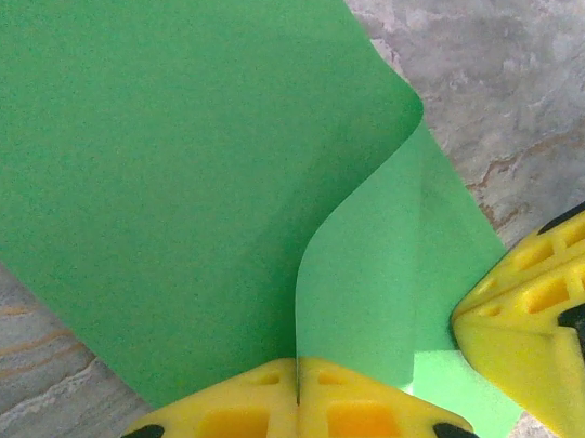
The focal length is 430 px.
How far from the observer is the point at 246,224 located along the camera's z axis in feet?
0.319

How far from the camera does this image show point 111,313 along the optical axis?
8.6cm

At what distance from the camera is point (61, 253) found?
8.3cm

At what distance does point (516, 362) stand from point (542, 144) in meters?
0.077

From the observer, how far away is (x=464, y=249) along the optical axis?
0.123 meters

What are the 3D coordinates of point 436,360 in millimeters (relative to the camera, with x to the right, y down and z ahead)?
(40, 40, 118)

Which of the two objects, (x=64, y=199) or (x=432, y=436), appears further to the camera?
(x=64, y=199)

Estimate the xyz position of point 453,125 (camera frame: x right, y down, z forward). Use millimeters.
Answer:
(47, -27, 124)

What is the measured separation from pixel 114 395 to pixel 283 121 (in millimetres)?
70

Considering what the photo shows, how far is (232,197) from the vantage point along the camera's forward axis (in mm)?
96

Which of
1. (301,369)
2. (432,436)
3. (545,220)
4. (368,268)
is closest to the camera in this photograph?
(432,436)

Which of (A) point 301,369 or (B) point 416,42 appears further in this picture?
(B) point 416,42

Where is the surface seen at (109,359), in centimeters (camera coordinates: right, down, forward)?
(-3.7, 2.9, 8.6)

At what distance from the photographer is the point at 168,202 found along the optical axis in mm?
91

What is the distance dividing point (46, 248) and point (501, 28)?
0.462 ft

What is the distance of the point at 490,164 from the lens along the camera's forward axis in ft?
0.425

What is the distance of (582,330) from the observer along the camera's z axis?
81 mm

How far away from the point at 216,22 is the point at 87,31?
0.028 meters

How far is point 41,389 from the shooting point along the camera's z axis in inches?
3.18

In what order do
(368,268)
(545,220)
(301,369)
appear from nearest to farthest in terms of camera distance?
(301,369) → (368,268) → (545,220)

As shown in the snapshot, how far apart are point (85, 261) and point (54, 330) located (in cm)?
1.4

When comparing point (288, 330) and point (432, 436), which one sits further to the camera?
point (288, 330)

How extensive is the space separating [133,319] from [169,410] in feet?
0.086
